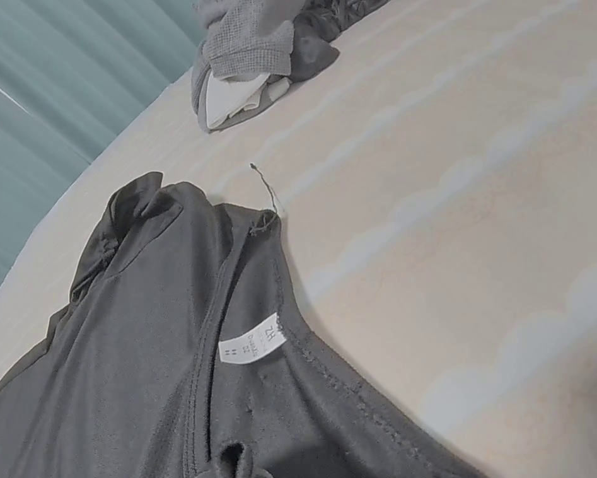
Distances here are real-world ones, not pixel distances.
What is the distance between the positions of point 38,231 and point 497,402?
4.566ft

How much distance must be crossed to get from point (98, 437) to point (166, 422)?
6.5 centimetres

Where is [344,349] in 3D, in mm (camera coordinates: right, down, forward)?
(19, 41, 123)

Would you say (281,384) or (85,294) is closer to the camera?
(281,384)

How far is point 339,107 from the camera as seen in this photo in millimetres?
252

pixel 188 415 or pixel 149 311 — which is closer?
pixel 188 415

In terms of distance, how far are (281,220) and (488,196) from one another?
4.34 inches

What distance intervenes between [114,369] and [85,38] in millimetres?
1586

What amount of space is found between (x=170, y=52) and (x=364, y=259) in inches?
61.36

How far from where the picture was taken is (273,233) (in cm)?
18.7

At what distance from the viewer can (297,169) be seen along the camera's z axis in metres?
0.226

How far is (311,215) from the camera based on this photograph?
186 mm

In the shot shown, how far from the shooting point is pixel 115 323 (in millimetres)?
216

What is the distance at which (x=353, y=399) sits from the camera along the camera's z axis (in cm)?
10.2

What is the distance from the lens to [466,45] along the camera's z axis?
0.220 meters

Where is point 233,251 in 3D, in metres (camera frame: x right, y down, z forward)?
(-0.036, 0.006, 0.181)

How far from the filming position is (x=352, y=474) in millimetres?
85

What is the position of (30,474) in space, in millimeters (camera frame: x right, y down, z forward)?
(-195, 172, 148)

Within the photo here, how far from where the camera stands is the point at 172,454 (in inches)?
4.64

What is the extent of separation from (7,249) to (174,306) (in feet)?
7.256

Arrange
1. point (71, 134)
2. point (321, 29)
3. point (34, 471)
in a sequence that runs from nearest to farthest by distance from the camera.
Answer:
point (34, 471) < point (321, 29) < point (71, 134)

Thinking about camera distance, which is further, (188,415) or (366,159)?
(366,159)

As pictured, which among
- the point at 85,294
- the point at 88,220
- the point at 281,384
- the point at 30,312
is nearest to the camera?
the point at 281,384
